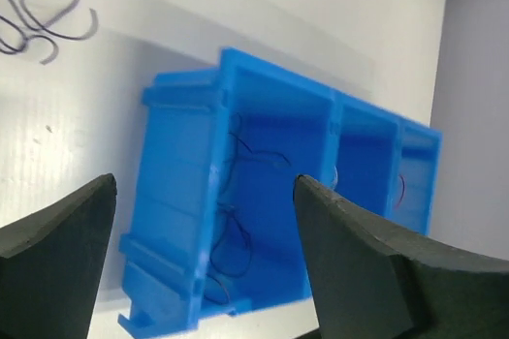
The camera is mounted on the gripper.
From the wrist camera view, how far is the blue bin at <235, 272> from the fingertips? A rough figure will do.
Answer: 30 cm.
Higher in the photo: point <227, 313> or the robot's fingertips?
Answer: The robot's fingertips.
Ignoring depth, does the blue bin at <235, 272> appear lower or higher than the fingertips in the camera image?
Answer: Lower.
